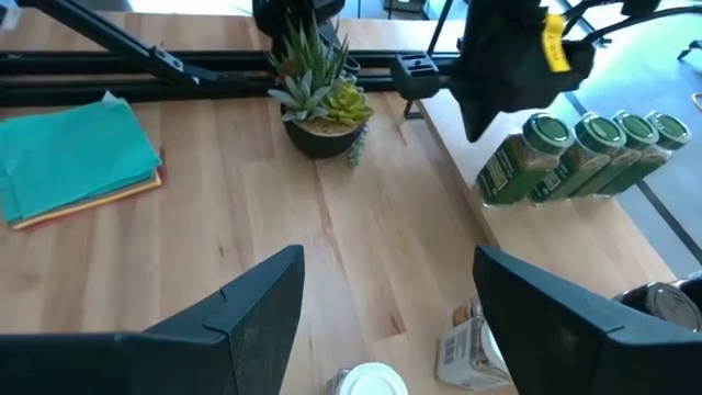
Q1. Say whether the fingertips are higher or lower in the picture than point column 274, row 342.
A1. higher

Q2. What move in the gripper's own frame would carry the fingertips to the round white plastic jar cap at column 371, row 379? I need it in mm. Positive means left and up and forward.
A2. 2, -127, 71

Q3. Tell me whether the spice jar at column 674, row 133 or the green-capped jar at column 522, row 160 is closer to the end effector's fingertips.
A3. green-capped jar

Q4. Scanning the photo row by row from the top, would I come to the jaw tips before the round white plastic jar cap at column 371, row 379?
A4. yes

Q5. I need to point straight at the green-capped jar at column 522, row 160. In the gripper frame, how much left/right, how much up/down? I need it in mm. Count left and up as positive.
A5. -148, -30

